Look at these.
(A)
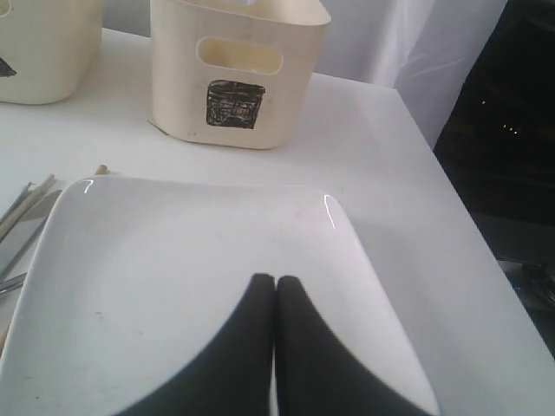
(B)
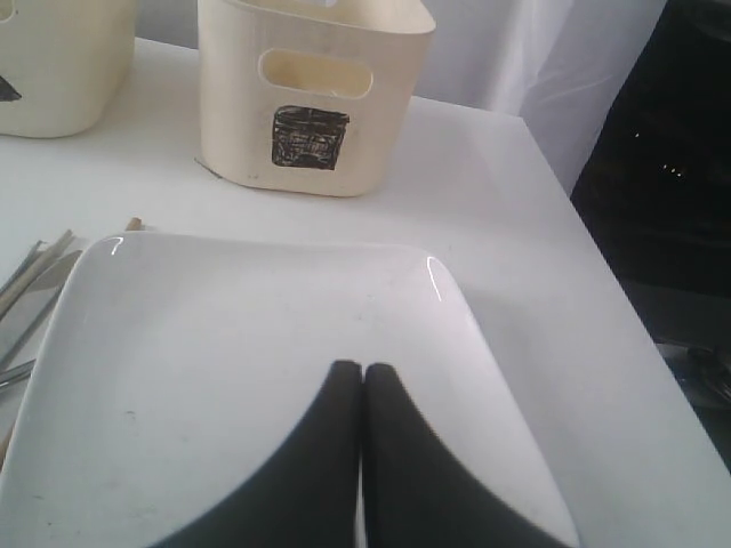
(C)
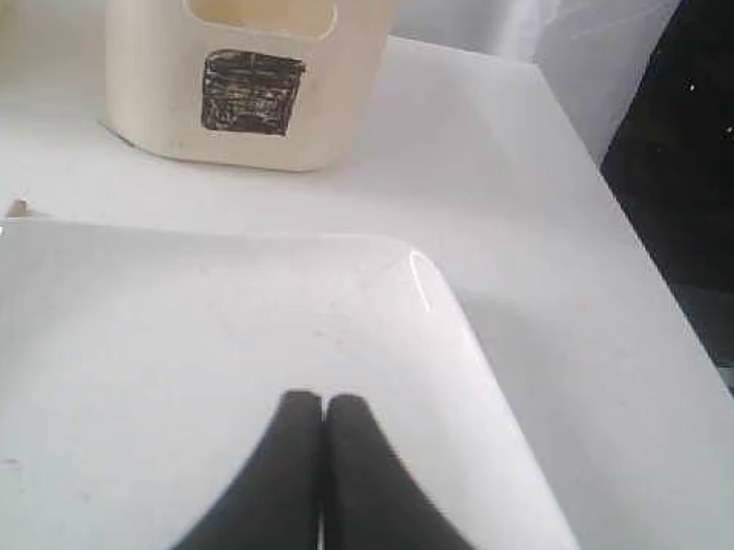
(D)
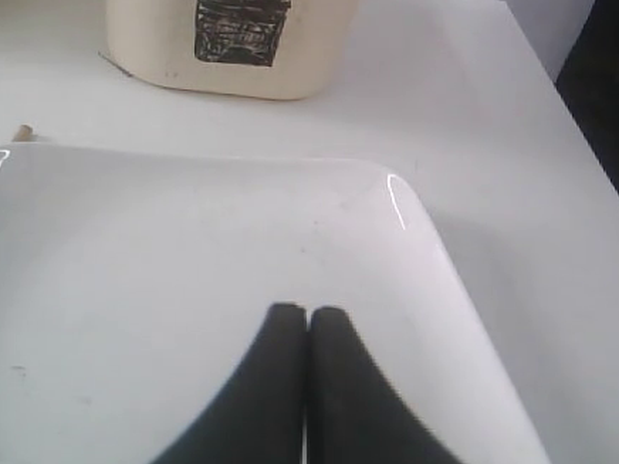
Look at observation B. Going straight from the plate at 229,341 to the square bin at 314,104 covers 0.189 meters.
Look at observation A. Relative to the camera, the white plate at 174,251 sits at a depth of 0.345 meters.
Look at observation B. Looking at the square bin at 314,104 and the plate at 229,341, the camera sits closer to the plate.
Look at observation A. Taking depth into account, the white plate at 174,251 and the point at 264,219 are 0.090 meters apart.
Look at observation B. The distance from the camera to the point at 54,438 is 0.265 meters.
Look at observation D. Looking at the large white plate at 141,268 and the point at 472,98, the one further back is the point at 472,98.
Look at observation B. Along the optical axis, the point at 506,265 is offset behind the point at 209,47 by 0.082 meters.
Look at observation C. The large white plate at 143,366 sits 0.336 meters from the camera.
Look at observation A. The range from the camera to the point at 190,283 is 0.323 meters.
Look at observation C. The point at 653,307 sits 0.486 meters from the camera.
